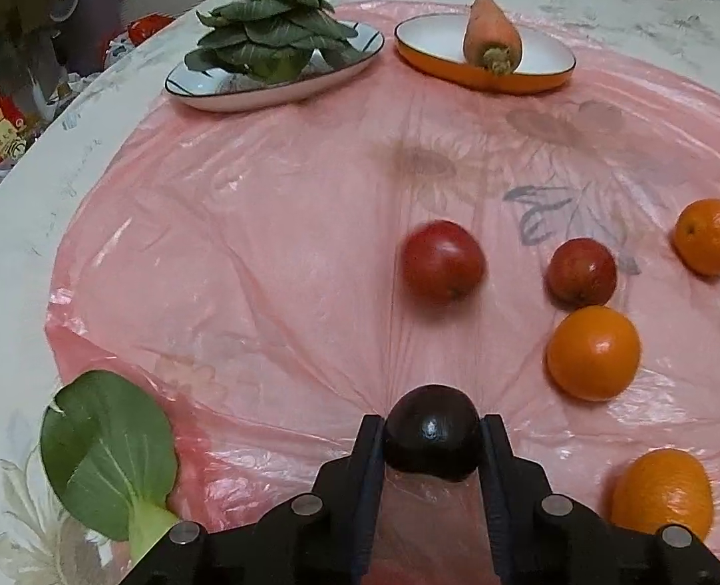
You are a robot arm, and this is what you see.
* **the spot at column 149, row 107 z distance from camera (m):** 0.303
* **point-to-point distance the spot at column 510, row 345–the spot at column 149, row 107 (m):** 0.347
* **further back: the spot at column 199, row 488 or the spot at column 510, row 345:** spot at column 510, row 345
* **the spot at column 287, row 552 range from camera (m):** 0.061
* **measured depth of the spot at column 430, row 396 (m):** 0.112
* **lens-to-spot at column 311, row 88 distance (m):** 0.264
